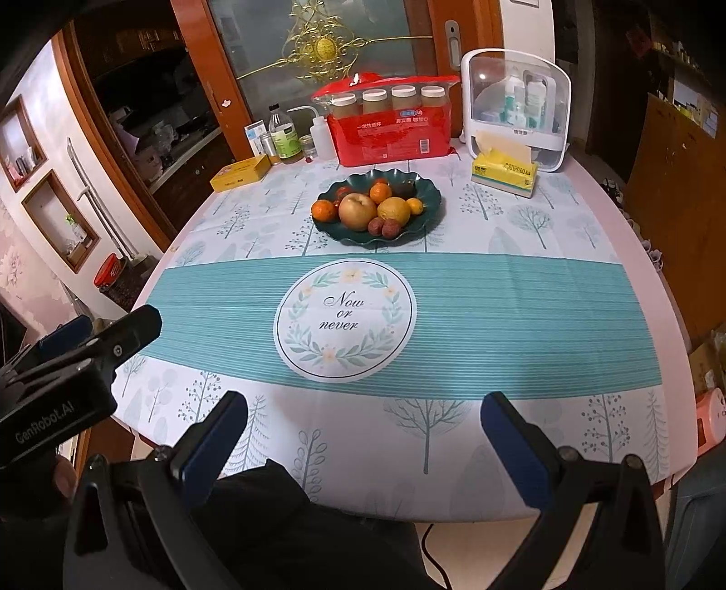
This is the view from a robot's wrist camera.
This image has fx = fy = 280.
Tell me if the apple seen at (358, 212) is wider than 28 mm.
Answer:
yes
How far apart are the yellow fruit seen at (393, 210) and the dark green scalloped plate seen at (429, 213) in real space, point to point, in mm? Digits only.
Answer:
69
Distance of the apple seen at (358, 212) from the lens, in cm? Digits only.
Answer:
42.6
